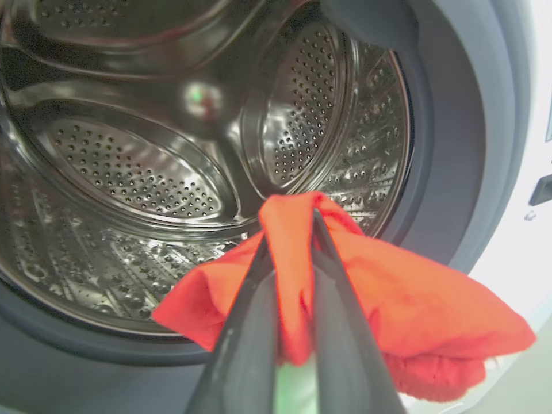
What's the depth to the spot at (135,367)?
Roughly 22.3 cm.
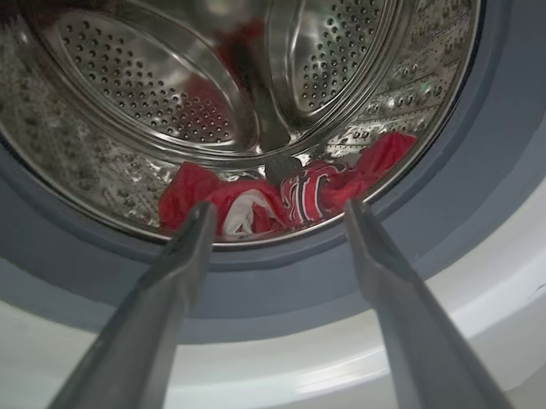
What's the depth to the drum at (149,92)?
Roughly 51.0 cm.
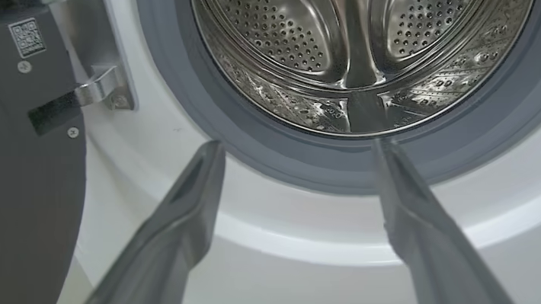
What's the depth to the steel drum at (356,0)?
Roughly 61.6 cm.
